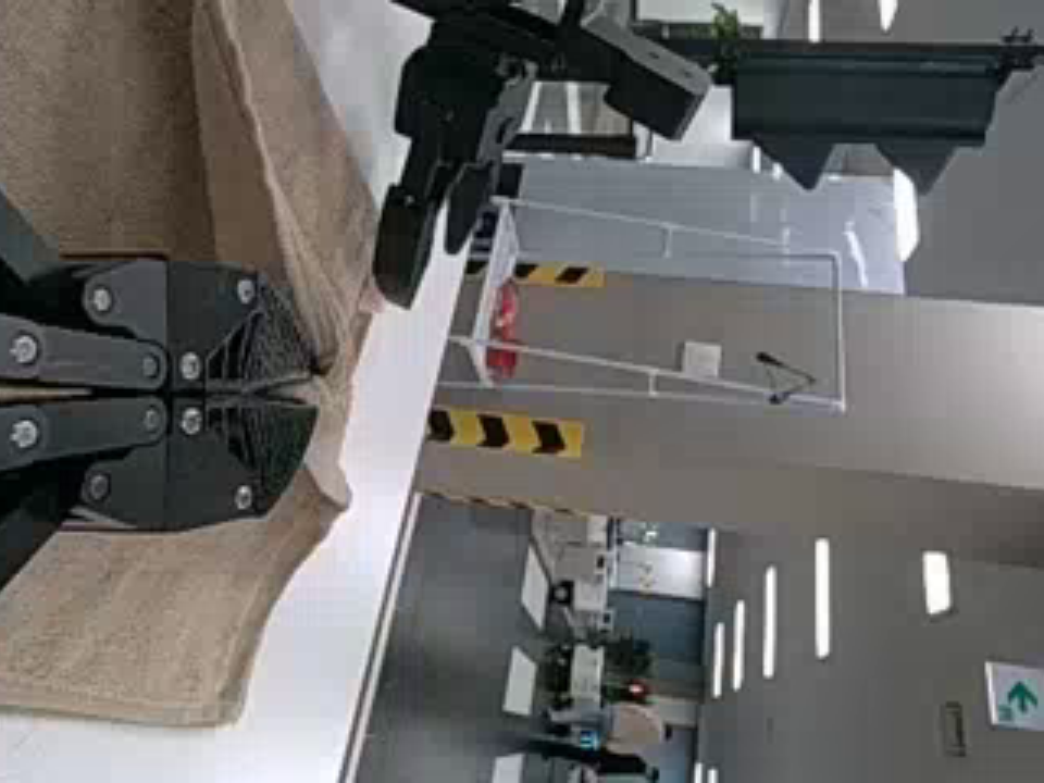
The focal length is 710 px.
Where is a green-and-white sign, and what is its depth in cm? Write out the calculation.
Pixel: (1019, 683)
Opposite edges: (1021, 667), (1021, 729)
Size in the image = 729 - 667 = 62 px
Physical size ≈ 22.2 cm
Depth = focal length × physical size / size in the image = 710 × 22.2 / 62 = 254.2 cm
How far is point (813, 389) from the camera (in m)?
2.29
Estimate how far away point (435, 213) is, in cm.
40.6
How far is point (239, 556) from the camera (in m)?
0.35
